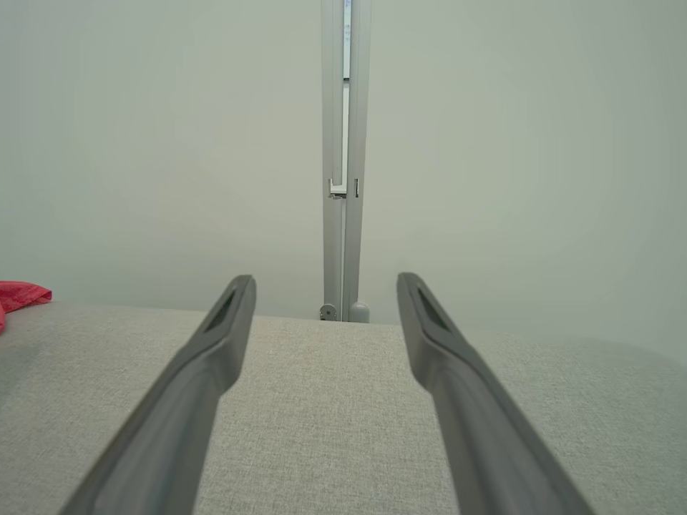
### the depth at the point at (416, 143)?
24.8 in

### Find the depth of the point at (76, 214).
28.4 in

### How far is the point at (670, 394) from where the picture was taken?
13.9 in

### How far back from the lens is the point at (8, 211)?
28.8 in

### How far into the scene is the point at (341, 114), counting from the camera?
24.4 in

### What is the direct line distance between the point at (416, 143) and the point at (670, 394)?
18.5 in

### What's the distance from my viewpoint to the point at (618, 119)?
23.2 in

